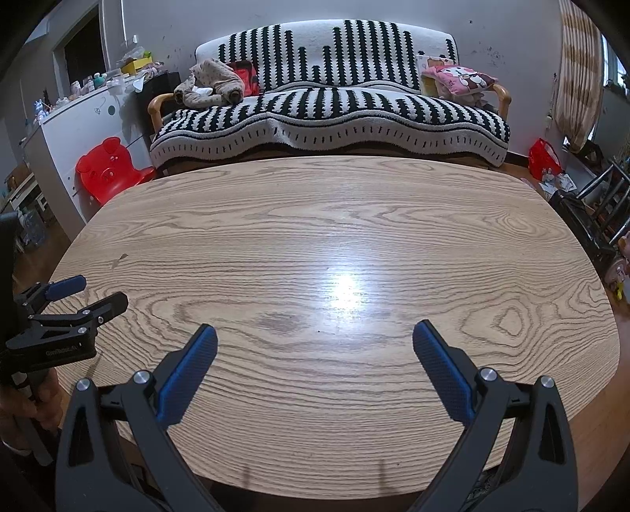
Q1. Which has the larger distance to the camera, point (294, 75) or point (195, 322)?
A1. point (294, 75)

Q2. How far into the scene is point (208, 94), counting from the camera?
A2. 920 millimeters

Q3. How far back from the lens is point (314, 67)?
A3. 1022 millimeters

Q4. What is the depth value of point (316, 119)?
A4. 783 millimeters

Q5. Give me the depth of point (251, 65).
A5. 1001 millimeters

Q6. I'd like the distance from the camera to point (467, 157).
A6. 801 millimeters

